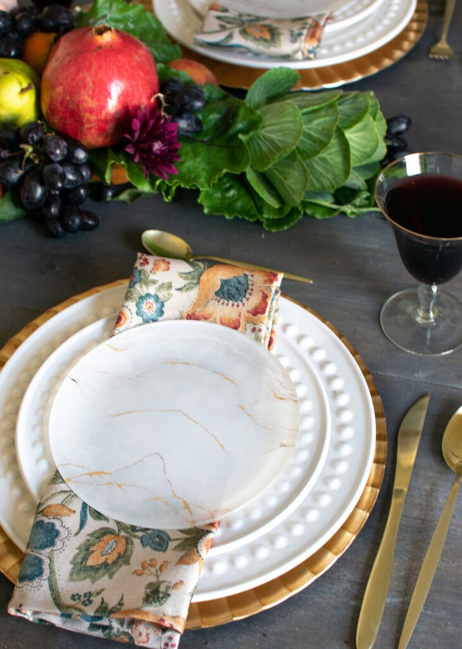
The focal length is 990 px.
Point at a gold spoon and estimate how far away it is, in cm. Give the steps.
Pixel: (185, 251)
Edges: (141, 237), (312, 281)
Apparent size = √((312 - 141)² + (281 - 237)²) = 177 px
Actual size ≈ 16.1 cm
Distance from the camera = focal length × actual size / apparent size = 990 × 16.1 / 177 = 90.1 cm
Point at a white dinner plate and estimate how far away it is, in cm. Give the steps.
Pixel: (234, 523)
Edges: (21, 404), (322, 466)
Apparent size = √((322 - 21)² + (466 - 404)²) = 307 px
Actual size ≈ 22.3 cm
Distance from the camera = focal length × actual size / apparent size = 990 × 22.3 / 307 = 71.9 cm
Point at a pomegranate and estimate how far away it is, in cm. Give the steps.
Pixel: (97, 84)
Edges: (62, 134), (132, 36)
Apparent size = √((132 - 62)² + (134 - 36)²) = 120 px
Actual size ≈ 10.8 cm
Distance from the camera = focal length × actual size / apparent size = 990 × 10.8 / 120 = 89.1 cm
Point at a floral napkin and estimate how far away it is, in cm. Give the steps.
Pixel: (109, 549)
Edges: (86, 633), (216, 267)
Apparent size = √((216 - 86)² + (633 - 267)²) = 388 px
Actual size ≈ 25.9 cm
Distance from the camera = focal length × actual size / apparent size = 990 × 25.9 / 388 = 66.1 cm
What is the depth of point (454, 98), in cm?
106.3
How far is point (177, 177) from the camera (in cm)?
91.8
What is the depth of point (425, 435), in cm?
76.1
